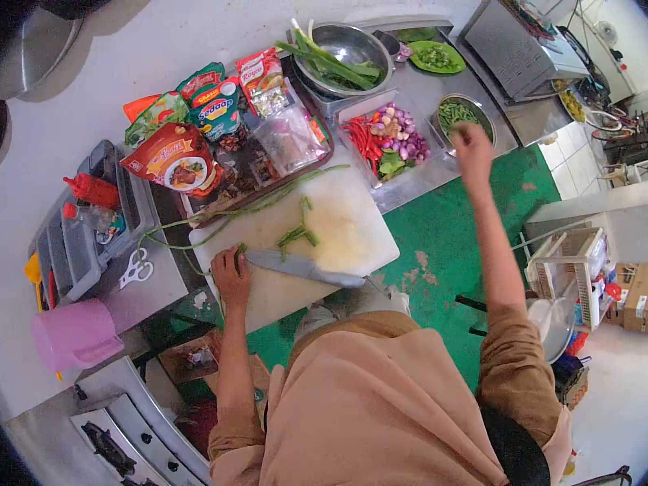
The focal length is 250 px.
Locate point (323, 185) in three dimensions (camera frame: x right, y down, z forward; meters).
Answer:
(-0.001, -0.134, 0.576)

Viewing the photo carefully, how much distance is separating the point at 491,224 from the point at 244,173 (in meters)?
0.55

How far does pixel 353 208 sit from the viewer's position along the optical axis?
1.882 feet

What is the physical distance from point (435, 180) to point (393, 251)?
238 mm

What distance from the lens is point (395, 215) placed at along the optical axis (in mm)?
1390

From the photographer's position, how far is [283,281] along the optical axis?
0.55 meters

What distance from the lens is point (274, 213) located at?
22.44 inches

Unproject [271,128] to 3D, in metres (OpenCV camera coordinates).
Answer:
(-0.132, -0.282, 0.560)

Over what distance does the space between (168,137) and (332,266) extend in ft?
1.41

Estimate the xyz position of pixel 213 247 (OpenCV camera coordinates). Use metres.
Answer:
(-0.266, 0.012, 0.559)

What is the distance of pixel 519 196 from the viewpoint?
136.0cm

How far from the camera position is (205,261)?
556 mm

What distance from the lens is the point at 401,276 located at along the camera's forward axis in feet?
4.57

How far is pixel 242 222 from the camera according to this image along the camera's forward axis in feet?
1.86

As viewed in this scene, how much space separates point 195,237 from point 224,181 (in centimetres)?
15.4

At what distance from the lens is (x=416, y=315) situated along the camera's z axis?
4.688ft
